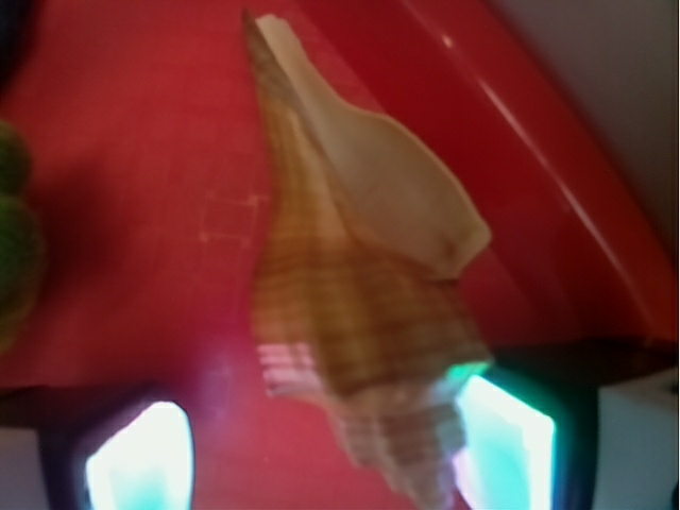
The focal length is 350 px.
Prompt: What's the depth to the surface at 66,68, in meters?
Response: 0.079 m

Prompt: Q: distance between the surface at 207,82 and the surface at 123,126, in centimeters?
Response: 2.3 cm

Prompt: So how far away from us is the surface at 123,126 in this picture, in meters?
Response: 0.081 m

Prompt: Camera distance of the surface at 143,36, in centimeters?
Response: 8.1 cm

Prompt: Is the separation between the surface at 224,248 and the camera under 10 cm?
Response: yes

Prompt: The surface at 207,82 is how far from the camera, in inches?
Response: 3.2 in

